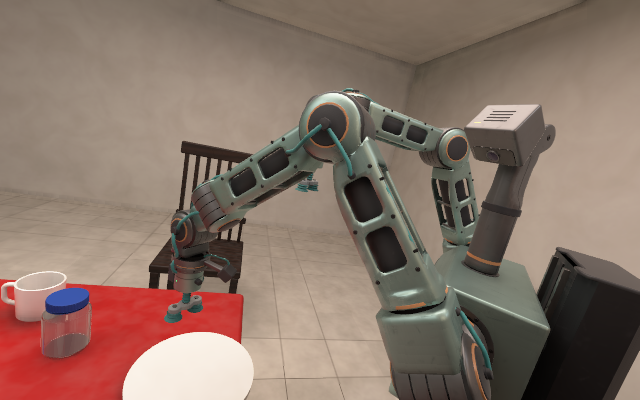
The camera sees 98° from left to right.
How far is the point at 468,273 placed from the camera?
0.518m

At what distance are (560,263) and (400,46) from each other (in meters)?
3.674

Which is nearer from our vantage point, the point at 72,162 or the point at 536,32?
the point at 536,32

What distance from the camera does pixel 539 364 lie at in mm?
454

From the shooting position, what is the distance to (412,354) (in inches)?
13.50

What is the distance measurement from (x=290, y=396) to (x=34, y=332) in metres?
1.229

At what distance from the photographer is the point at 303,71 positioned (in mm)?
3732

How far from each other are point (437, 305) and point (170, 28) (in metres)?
4.111

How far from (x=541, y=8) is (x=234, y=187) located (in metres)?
2.932

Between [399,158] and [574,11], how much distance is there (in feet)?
7.586

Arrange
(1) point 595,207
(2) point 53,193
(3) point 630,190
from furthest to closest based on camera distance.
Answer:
(2) point 53,193, (1) point 595,207, (3) point 630,190

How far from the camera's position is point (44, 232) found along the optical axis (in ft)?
8.545

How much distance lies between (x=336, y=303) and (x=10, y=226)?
3078 millimetres

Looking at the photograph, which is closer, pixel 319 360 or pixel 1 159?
pixel 319 360

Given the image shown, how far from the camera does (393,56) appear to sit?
3899 mm

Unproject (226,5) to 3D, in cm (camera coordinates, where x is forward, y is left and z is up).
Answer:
(335.8, 112.3, 233.5)

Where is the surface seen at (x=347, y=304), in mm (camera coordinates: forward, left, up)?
(2507, -246, -937)

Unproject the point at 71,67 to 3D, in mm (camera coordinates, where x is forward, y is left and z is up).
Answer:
(3172, 2819, 1503)

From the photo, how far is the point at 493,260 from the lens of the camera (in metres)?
0.525

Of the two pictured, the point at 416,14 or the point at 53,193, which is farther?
the point at 53,193

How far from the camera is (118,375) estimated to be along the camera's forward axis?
61.2 cm

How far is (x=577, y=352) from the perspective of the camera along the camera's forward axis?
41.4 centimetres

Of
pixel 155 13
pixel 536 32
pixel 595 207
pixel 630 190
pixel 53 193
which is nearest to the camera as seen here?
pixel 630 190
